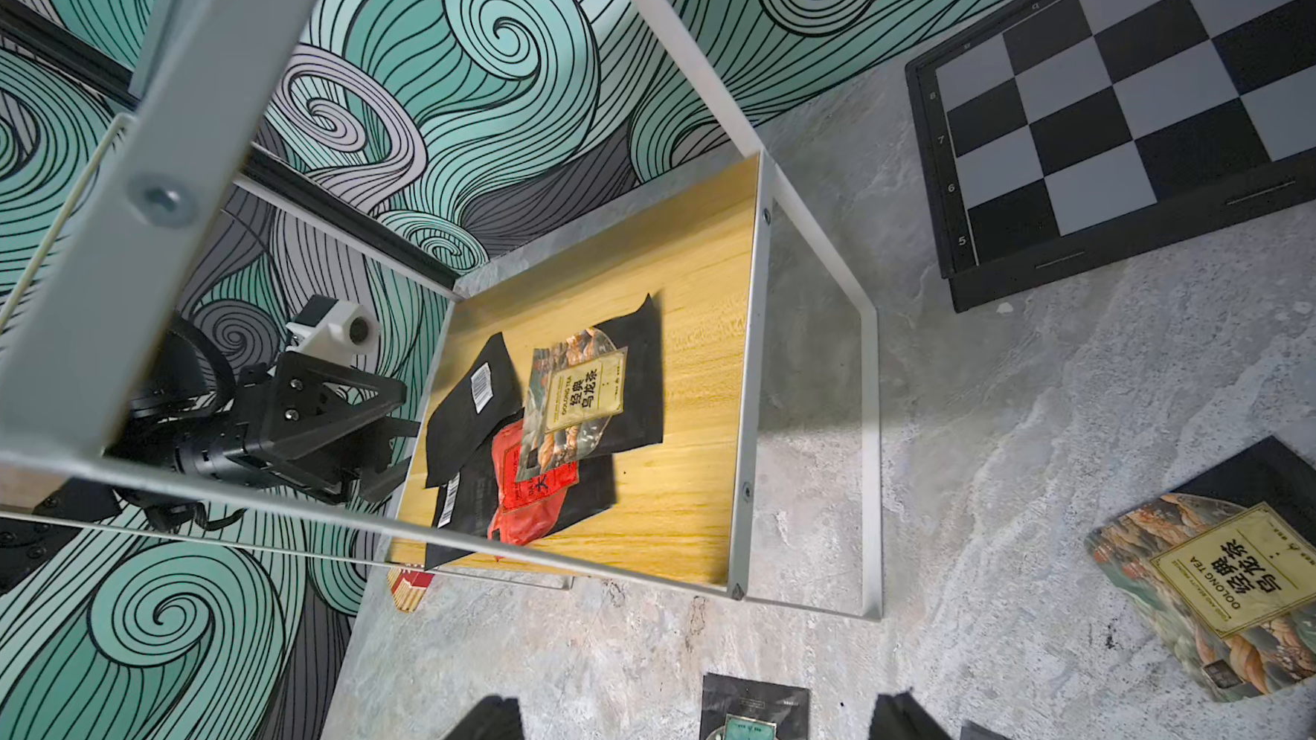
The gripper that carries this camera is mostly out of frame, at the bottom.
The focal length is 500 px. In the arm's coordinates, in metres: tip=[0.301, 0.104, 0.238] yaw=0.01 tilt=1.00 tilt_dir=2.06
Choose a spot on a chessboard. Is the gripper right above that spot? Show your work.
Chessboard: pixel (1121, 123)
Going straight down, the gripper lands at: (942, 679)
Offset right in the picture ≈ 0.138 m
Offset up in the picture ≈ 0.257 m
Picture right, in the arm's axes = (cos(yaw), sin(yaw)) = (cos(0.01), sin(0.01)) = (1.000, 0.010)
Picture up, in the arm's axes = (-sin(yaw), cos(yaw)) = (-0.010, 1.000)
Move = offset right × picture right + offset up × picture up = 0.138 × (1.000, 0.010) + 0.257 × (-0.010, 1.000) = (0.135, 0.258) m
Target = tip + move = (0.301, 0.104) + (0.135, 0.258) = (0.436, 0.362) m
Length of the move = √(0.135² + 0.258²) = 0.291 m
Lined up (within 0.02 m)? 0.291 ≥ 0.02, so no
